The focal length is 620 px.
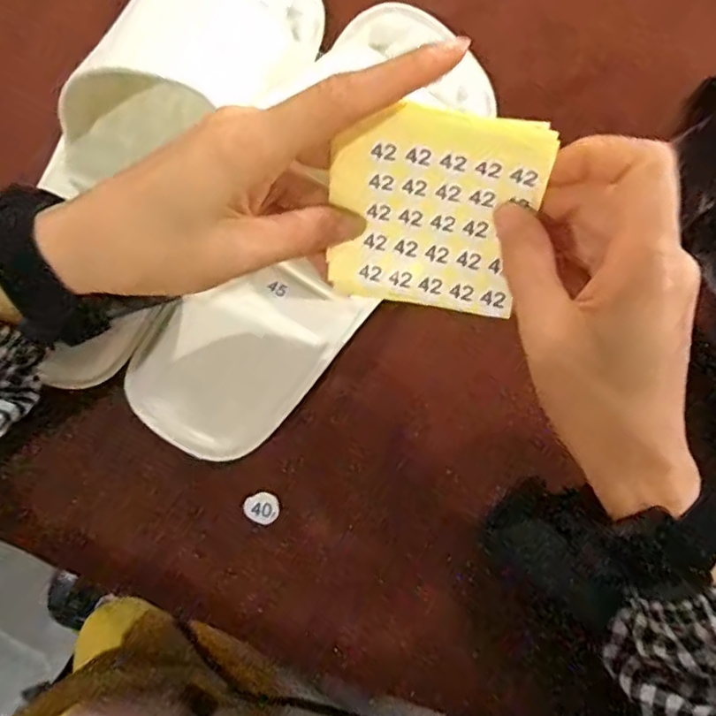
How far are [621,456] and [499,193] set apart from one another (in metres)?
0.113

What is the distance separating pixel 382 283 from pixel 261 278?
0.079 m

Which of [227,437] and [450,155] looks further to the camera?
[227,437]

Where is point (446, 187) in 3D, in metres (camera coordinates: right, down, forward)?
(0.036, -0.070, 0.256)

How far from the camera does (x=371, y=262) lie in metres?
0.282

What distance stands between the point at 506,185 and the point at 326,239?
0.077 metres

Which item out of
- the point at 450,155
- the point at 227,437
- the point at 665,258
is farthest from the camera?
the point at 227,437

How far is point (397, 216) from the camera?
0.270m

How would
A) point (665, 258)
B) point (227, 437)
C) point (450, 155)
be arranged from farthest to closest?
point (227, 437) > point (450, 155) > point (665, 258)

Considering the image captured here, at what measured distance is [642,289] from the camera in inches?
8.63

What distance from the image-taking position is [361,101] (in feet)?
0.732

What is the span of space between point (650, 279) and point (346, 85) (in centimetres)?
12.6

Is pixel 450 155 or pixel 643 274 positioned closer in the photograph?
pixel 643 274

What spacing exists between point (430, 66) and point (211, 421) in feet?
0.631

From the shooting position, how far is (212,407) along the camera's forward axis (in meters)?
0.317

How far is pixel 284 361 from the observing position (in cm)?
32.4

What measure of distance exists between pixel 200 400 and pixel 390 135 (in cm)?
16.1

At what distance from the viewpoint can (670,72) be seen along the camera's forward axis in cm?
39.0

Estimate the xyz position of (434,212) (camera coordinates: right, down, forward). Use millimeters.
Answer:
(33, -62, 265)

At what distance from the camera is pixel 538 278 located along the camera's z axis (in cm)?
24.0

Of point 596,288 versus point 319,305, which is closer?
point 596,288

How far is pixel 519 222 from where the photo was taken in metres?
0.246

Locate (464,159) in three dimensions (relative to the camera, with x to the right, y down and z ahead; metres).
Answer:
(0.042, -0.078, 0.245)
